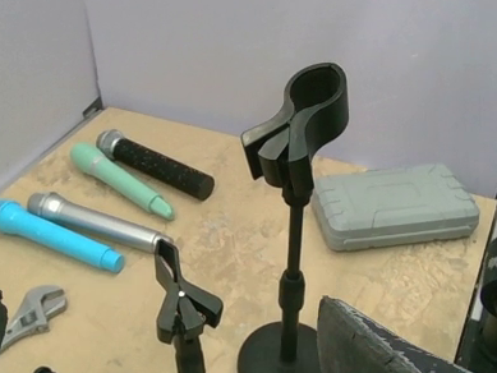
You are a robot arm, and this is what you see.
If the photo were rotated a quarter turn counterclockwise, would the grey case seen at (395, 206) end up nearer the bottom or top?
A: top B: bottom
A

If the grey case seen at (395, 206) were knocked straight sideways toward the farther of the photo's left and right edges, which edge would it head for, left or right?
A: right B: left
B

